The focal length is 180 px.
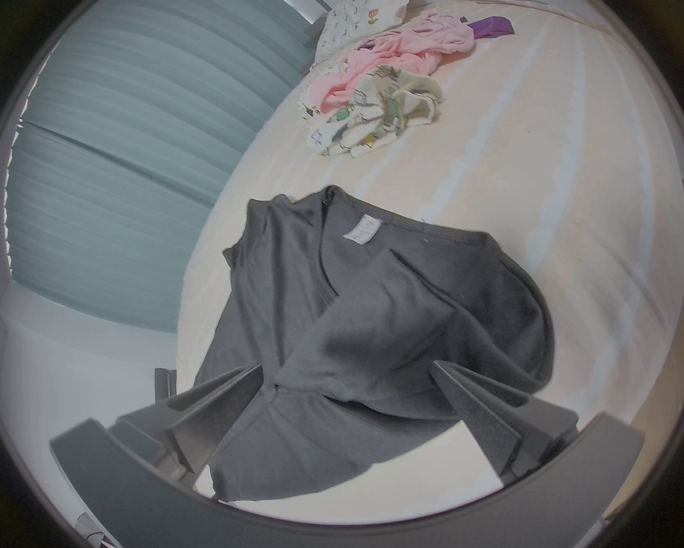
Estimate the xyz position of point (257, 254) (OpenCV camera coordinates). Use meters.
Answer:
(-0.132, -0.030, 0.277)

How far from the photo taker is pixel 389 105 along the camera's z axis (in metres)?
0.146

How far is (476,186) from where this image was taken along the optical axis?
0.366ft

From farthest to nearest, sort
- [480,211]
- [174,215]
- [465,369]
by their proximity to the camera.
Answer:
[174,215], [480,211], [465,369]

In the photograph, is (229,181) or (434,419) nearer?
(434,419)

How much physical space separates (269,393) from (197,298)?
0.612m

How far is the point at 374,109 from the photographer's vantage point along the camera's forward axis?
0.162m

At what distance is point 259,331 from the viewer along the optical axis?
8.72 inches

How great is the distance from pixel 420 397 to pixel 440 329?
0.043 m

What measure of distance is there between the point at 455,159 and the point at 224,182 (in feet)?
5.311

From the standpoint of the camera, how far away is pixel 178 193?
1.058 metres

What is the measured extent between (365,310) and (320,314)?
45 mm

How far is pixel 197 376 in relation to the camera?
1.114ft

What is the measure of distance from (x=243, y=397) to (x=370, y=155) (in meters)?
0.242

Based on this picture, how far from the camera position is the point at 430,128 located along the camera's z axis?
148 mm

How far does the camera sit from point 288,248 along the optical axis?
22.8 cm

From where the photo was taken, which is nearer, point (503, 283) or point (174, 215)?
point (503, 283)

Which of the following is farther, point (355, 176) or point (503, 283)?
point (355, 176)

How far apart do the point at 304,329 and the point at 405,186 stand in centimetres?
16.3

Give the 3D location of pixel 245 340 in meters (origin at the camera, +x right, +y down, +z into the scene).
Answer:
(-0.132, 0.092, 0.230)

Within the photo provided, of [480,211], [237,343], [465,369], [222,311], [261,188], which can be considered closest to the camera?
[465,369]

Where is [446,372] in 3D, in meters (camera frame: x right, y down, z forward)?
(0.049, 0.046, 0.073)

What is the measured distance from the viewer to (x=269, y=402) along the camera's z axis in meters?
0.172
